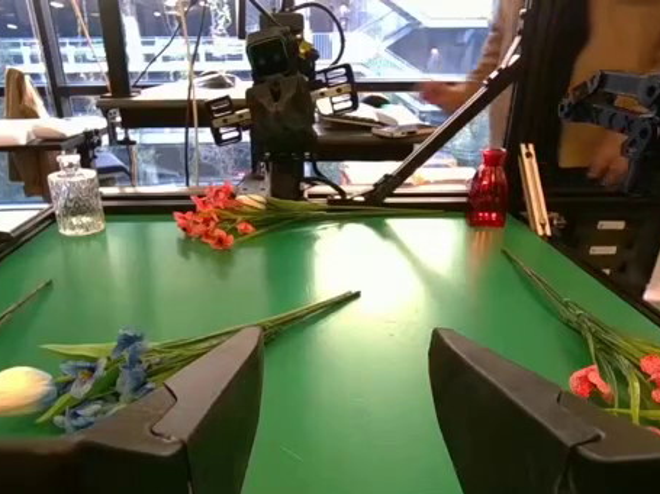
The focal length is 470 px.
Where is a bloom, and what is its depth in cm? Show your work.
Pixel: (18, 391)
Edge pixels: (14, 368), (14, 415)
Apparent size = 415 − 368 = 47 px
Real size ≈ 3.1 cm
Depth = focal length × real size ÷ apparent size = 470 × 3.1 ÷ 47 = 31.0 cm
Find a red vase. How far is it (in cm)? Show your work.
Pixel: (488, 197)
Edge pixels: (486, 225), (492, 149)
Apparent size = √((492 − 486)² + (225 − 149)²) = 76 px
Real size ≈ 11.2 cm
Depth = focal length × real size ÷ apparent size = 470 × 11.2 ÷ 76 = 69.3 cm
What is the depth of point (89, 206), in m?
0.669
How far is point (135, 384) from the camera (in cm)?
33.7
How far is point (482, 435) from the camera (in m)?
0.090
